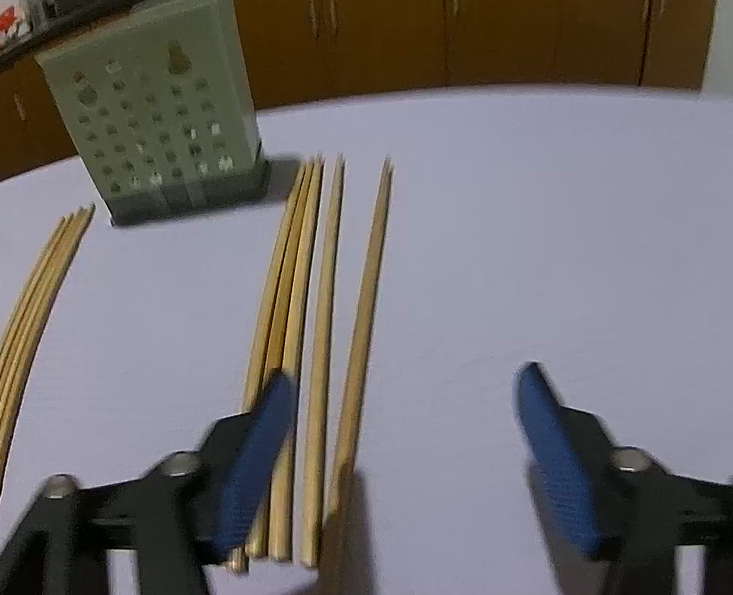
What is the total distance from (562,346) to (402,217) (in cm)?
12.7

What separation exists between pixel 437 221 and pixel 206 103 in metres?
0.162

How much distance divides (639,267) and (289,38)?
4.353ft

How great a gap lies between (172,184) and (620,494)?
0.307m

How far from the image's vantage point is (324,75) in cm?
131.2

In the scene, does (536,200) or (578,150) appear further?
(578,150)

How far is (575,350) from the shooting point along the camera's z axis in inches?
7.36

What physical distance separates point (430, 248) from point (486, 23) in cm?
134.0

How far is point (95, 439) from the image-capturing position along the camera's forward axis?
0.182 metres

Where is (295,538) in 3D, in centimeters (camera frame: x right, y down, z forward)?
(-2.8, 8.9, 14.7)

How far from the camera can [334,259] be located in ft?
0.817

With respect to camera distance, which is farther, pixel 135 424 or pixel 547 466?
pixel 135 424

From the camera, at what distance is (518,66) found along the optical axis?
1.331 meters

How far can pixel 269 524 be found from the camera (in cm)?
15.2

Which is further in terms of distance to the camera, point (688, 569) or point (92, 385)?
point (92, 385)

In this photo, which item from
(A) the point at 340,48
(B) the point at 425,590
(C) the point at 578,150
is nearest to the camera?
(B) the point at 425,590

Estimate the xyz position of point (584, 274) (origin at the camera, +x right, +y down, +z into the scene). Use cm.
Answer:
(11.5, -1.1, 21.8)

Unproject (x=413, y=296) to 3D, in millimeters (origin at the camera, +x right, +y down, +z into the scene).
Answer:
(23, 0, 223)

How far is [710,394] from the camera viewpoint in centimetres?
15.5

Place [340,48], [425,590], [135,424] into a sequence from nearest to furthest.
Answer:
[425,590], [135,424], [340,48]

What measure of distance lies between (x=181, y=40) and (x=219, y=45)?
23 mm

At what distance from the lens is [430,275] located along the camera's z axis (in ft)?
0.760

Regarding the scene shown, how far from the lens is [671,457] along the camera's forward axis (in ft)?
0.464
